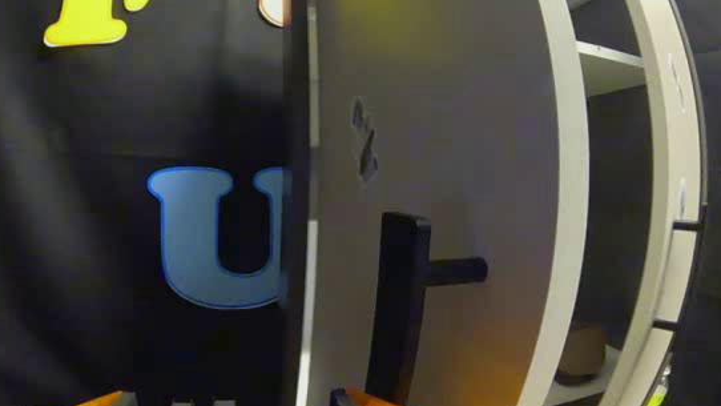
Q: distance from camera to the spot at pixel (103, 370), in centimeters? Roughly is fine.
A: 74 cm
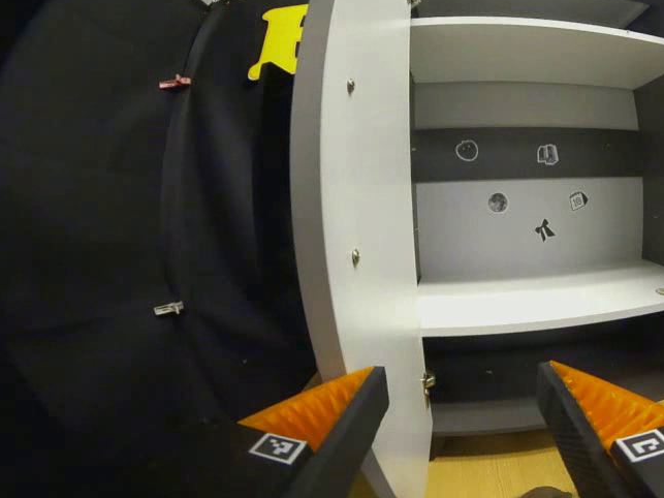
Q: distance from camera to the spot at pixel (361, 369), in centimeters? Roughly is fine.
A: 17 cm
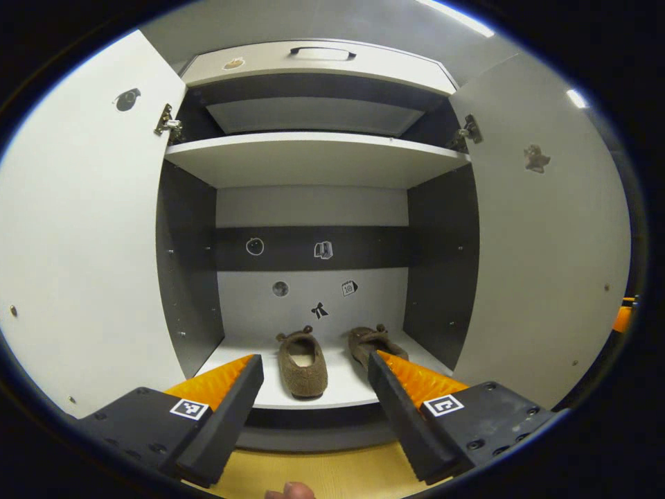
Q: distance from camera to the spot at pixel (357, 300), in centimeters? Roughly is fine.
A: 57 cm
